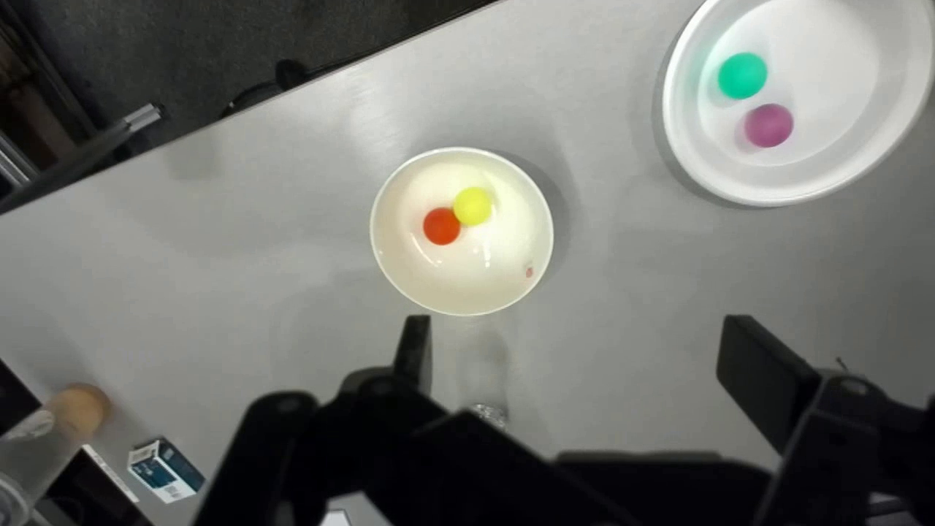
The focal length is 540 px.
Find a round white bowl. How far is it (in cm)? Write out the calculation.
Location: (468, 288)
Endpoints: (369, 231), (553, 231)
Size in the image = 553 − 369 = 184 px
Physical size ≈ 17.5 cm
Distance from the camera = focal length × physical size ÷ size in the image = 540 × 17.5 ÷ 184 = 51.4 cm
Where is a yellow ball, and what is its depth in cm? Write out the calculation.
Location: (475, 204)
Endpoints: (452, 207), (492, 207)
Size in the image = 492 − 452 = 40 px
Physical size ≈ 4.0 cm
Distance from the camera = focal length × physical size ÷ size in the image = 540 × 4.0 ÷ 40 = 54.0 cm
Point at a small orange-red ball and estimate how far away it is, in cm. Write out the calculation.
Location: (438, 228)
Endpoints: (431, 210), (450, 243)
Size in the image = √((450 − 431)² + (243 − 210)²) = 38 px
Physical size ≈ 3.9 cm
Distance from the camera = focal length × physical size ÷ size in the image = 540 × 3.9 ÷ 38 = 55.4 cm
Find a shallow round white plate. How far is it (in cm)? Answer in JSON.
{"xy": [847, 80], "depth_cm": 48.6}
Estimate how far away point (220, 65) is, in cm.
126.4
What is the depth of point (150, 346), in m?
0.709
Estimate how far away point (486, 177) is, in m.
0.534
